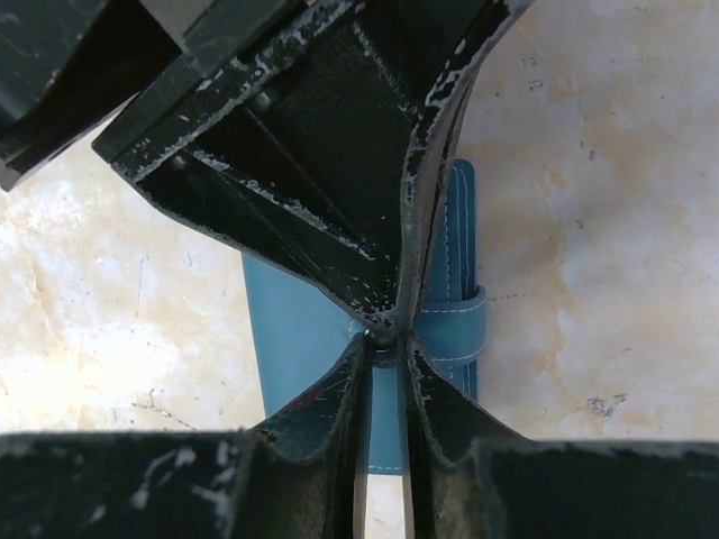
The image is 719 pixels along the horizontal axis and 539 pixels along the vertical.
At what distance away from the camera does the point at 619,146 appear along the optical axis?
0.475ft

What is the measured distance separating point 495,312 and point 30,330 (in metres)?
0.187

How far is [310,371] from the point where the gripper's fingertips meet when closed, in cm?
3.1

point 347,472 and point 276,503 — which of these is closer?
point 276,503

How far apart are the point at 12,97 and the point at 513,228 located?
13.2cm

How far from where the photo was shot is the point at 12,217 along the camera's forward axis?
0.196 m

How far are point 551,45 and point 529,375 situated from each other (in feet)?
0.361

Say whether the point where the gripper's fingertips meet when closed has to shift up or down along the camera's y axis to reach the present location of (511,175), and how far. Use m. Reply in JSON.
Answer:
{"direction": "up", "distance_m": 0.052}

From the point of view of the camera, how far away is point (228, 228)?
0.112 meters

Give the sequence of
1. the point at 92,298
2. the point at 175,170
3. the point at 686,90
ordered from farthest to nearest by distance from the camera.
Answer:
the point at 92,298 → the point at 686,90 → the point at 175,170

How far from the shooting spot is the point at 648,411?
0.165m

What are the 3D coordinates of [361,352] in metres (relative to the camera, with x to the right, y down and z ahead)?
(0.001, 0.021, 0.122)

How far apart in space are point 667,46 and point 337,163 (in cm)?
11.2

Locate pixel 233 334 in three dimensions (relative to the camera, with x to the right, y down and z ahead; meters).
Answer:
(-0.048, 0.025, 0.191)

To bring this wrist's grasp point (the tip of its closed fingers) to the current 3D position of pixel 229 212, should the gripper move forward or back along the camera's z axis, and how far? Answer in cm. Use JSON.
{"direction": "back", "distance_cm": 3.7}

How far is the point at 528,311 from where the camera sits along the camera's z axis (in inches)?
6.48

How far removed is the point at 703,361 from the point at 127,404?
0.732 feet

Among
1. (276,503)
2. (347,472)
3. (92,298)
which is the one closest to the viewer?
(276,503)

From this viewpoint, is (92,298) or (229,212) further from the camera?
(92,298)

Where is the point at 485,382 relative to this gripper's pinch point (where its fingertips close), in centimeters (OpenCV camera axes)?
(3.8, 2.0, 2.6)

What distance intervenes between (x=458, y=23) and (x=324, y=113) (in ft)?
0.109

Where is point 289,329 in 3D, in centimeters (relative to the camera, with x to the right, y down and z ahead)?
(-2.3, 2.0, 16.1)

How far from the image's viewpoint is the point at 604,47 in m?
0.139

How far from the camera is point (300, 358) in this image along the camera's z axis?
0.163m

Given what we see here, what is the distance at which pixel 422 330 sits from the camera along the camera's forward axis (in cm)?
14.8

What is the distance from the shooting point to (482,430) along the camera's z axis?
0.075 metres
